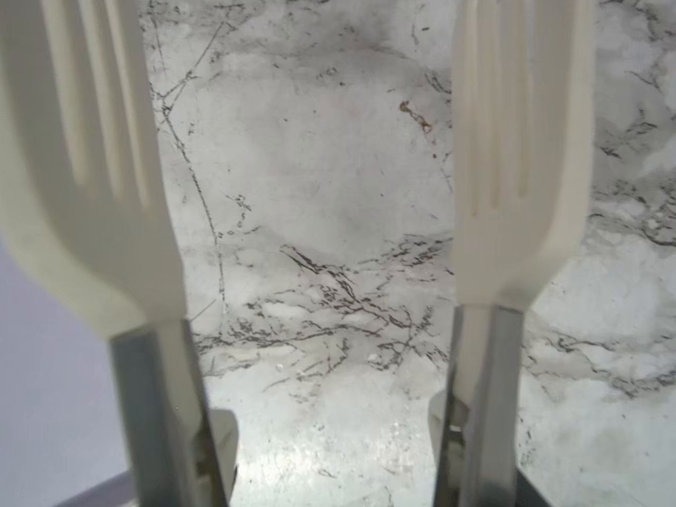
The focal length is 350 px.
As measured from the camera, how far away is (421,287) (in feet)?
0.56

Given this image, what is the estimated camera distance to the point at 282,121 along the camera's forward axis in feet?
0.53

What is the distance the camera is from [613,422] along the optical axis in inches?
7.12

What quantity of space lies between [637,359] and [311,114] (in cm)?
20.1

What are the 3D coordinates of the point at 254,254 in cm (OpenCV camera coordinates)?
(-3.9, 0.0, 16.5)

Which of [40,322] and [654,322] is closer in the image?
[40,322]

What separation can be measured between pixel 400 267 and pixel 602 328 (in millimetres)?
109

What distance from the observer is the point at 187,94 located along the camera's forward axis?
15.9 cm

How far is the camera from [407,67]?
0.16m

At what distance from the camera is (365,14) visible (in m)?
0.16

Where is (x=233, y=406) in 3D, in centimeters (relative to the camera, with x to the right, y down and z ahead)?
(-4.9, 6.6, 16.9)

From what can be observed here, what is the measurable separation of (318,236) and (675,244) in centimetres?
18.4

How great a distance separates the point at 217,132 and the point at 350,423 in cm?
14.2

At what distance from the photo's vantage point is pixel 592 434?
0.593ft

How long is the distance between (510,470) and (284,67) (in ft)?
0.53

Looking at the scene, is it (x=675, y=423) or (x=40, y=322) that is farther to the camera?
(x=675, y=423)

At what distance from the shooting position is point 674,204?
17.5 cm

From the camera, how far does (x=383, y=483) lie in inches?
6.93

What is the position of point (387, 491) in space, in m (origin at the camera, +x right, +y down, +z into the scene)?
(0.025, 0.108, 0.176)

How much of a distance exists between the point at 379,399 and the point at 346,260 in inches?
2.56
